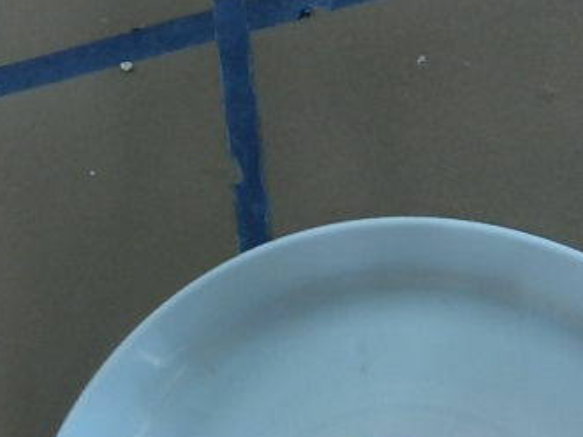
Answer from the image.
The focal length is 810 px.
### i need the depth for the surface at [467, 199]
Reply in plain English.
By my estimate, the surface at [467, 199] is 19.9 centimetres from the camera.

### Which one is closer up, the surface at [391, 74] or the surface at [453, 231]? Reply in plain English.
Comparing the surface at [391, 74] and the surface at [453, 231], the smaller distance from the camera belongs to the surface at [453, 231].

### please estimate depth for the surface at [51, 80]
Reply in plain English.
The surface at [51, 80] appears at a camera distance of 24.7 centimetres.

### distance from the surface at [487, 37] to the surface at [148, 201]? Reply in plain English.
A string stretched from the surface at [487, 37] to the surface at [148, 201] would measure 10.2 centimetres.

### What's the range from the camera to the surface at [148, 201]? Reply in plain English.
The distance from the camera to the surface at [148, 201] is 22.9 centimetres.

